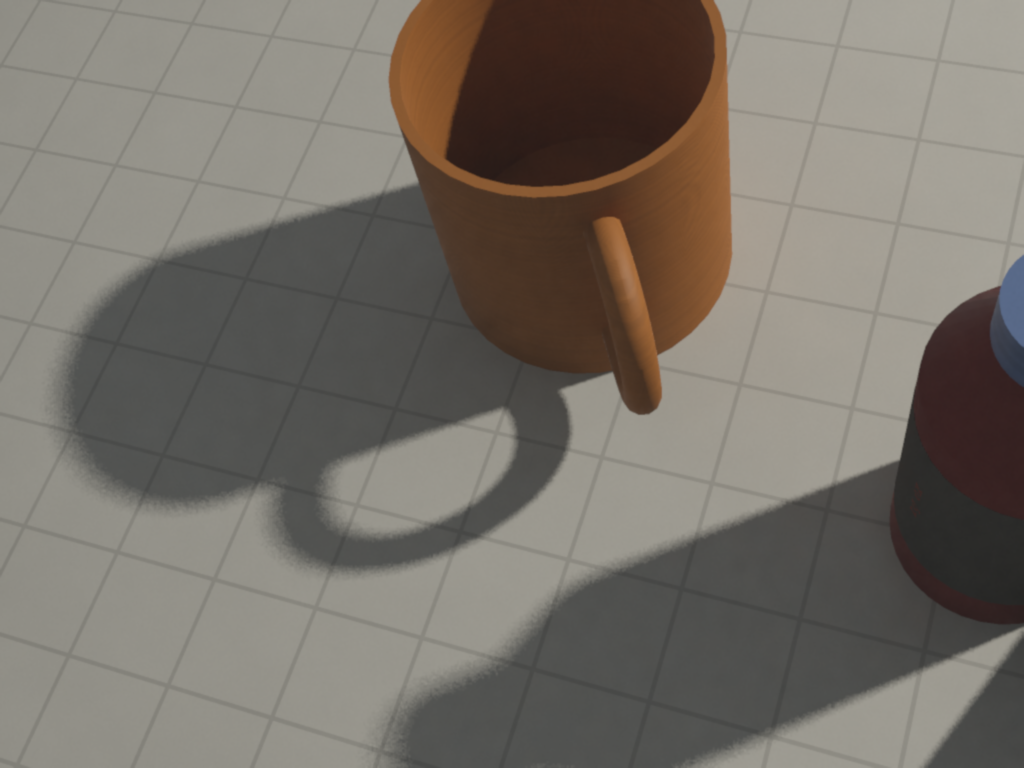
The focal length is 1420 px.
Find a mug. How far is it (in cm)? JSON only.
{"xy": [567, 128], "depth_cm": 44.7}
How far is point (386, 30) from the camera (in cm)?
49.3
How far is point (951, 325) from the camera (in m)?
0.31
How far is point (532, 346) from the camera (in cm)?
40.9
